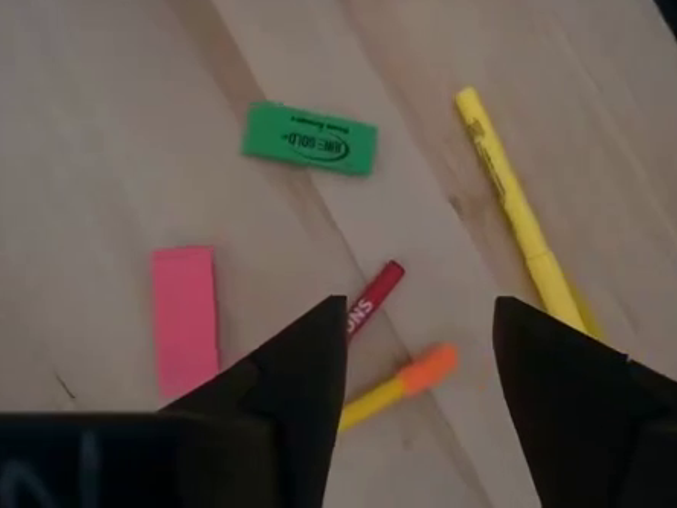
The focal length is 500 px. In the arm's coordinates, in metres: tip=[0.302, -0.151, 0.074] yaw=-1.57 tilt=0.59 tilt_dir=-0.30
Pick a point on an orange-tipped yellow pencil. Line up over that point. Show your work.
Orange-tipped yellow pencil: at (392, 386)
Where the gripper would land: (370, 332)
Error right in the picture ~ 0.008 m
Error up in the picture ~ -0.020 m
Picture right, in the arm's axes = (cos(yaw), sin(yaw)) = (cos(-1.57), sin(-1.57)) = (0.001, -1.000)
Picture up, in the arm's axes = (-sin(yaw), cos(yaw)) = (1.000, 0.001)
Move = error right * picture right + error up * picture up = 0.008 * (0.001, -1.000) + (-0.020) * (1.000, 0.001) = (-0.020, -0.008) m
New position = tip + move = (0.302, -0.151) + (-0.020, -0.008) = (0.282, -0.159) m
Distance to move = sqrt((-0.020)**2 + (-0.008)**2) = 0.022 m
Already lined up (within 0.02 m)? 0.022 >= 0.02, so no
